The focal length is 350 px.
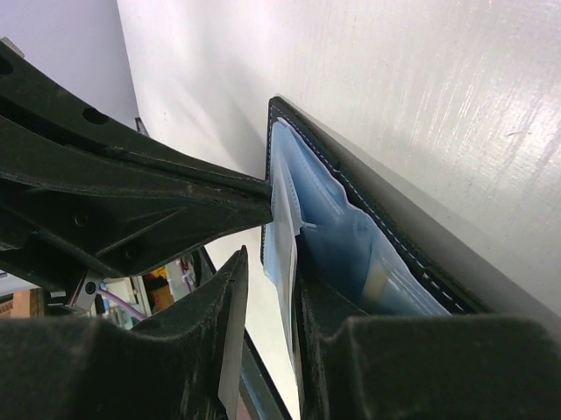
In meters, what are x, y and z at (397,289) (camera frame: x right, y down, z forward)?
(0.031, 0.021, 0.092)

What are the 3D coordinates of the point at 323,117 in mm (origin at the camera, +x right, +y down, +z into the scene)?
(14, -33, 119)

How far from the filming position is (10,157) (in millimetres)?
109

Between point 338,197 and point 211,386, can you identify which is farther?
point 338,197

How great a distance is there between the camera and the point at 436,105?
78 mm

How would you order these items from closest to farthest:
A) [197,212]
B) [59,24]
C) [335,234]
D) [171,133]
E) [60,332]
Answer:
[60,332] → [335,234] → [197,212] → [171,133] → [59,24]

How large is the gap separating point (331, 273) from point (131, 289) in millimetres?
2528

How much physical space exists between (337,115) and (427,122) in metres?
0.036

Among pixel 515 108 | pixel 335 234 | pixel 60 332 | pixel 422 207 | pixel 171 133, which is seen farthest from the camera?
pixel 171 133

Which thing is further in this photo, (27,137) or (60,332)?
(27,137)

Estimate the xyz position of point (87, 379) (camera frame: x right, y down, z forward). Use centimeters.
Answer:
(-2.0, 1.7, 3.5)

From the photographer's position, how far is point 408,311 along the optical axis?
89 millimetres

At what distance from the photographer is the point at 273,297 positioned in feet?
0.709

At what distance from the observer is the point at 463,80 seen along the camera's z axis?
0.071 meters

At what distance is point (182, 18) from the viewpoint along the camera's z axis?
236mm

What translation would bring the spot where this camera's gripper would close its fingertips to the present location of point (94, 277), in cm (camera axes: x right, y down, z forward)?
(-8.3, 1.1, 1.2)

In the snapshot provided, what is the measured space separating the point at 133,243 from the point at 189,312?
0.097m

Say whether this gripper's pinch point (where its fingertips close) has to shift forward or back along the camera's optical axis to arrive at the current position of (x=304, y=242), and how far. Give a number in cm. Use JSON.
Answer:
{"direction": "back", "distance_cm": 2.1}

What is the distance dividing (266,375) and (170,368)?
0.267 metres

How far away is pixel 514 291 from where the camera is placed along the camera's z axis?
0.237ft

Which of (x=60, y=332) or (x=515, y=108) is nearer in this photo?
(x=60, y=332)

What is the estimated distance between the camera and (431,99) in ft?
0.260

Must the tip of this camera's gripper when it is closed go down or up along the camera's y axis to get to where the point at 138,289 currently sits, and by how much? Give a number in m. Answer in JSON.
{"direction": "down", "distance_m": 0.510}

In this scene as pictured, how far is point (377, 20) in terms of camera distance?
87 mm

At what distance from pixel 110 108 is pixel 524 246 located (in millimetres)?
714

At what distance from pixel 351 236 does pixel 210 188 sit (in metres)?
0.063

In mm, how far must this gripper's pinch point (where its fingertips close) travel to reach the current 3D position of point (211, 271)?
265
